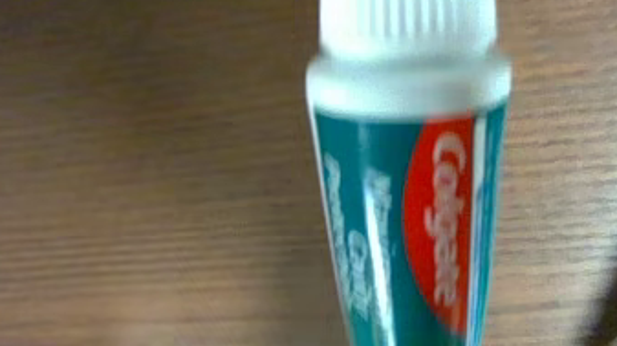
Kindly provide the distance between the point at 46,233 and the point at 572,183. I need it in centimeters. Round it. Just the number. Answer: 11
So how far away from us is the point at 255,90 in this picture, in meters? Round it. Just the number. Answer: 0.11
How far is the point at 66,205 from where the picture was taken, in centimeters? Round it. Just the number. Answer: 13
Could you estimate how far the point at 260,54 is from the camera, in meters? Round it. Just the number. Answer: 0.11
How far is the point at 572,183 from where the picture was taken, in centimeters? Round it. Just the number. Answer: 10
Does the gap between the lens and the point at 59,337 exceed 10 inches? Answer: no
